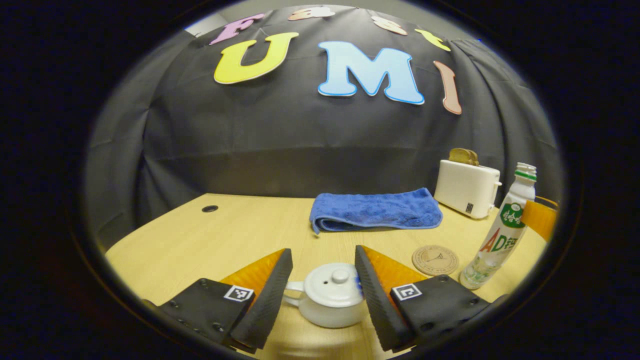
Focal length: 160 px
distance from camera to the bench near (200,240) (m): 0.27
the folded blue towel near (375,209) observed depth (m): 0.40
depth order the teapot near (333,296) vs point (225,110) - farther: point (225,110)
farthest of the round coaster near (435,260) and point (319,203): point (319,203)
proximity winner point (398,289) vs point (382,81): point (398,289)
